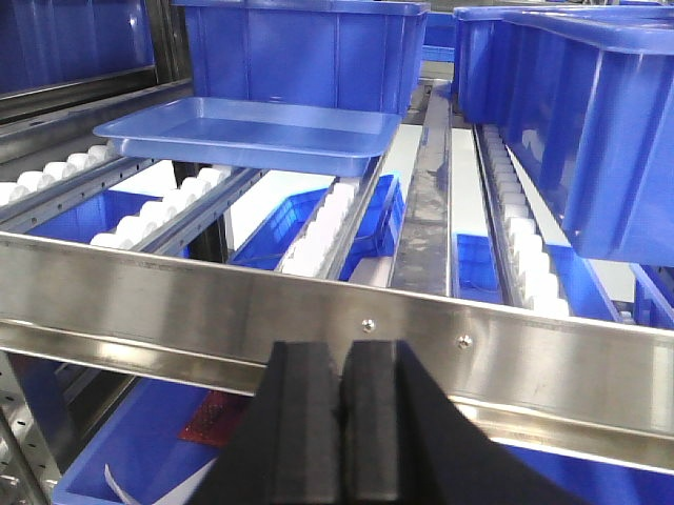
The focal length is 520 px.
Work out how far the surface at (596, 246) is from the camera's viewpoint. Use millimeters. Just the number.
413
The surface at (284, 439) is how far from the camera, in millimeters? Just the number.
82
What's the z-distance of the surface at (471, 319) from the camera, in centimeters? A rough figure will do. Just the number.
30
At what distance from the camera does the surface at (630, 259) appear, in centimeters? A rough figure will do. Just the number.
41
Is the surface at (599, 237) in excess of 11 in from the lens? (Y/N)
Y.
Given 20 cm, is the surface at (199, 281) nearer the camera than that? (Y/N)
N.
